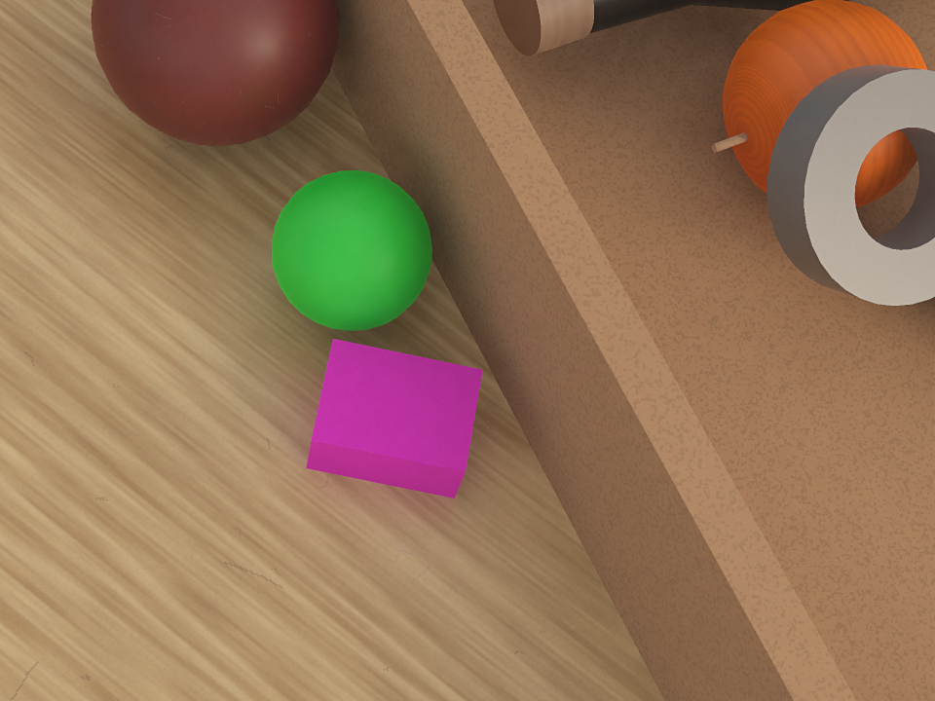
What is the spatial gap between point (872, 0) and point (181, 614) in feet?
0.947

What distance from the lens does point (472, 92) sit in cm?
44.8

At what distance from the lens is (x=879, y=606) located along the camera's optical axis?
0.485m

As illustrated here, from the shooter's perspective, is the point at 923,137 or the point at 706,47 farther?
the point at 706,47

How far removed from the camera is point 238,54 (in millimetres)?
466

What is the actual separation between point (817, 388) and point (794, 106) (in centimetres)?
8.0

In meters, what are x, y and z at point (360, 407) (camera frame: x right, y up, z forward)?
(-0.027, -0.015, 0.468)

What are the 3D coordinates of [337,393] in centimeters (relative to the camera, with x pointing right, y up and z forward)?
(-3.4, -1.1, 46.9)

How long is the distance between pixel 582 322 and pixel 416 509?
0.083 metres

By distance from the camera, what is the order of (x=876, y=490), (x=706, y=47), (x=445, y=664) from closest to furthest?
1. (x=445, y=664)
2. (x=876, y=490)
3. (x=706, y=47)

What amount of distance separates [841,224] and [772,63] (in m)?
0.054

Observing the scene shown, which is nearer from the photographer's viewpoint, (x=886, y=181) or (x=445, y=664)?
(x=445, y=664)

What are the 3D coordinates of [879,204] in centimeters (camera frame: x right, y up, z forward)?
(12.2, 4.3, 53.8)

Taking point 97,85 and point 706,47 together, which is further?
point 706,47

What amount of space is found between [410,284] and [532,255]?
0.046 metres

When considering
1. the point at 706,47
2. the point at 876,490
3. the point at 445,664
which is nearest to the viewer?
the point at 445,664

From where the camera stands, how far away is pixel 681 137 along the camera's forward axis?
0.538 meters

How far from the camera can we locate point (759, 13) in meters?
0.562

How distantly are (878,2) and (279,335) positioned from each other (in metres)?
0.222

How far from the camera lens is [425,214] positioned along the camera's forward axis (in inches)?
19.83

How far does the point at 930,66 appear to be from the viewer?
1.846ft

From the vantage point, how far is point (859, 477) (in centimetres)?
50.0

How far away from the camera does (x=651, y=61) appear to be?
54.8cm
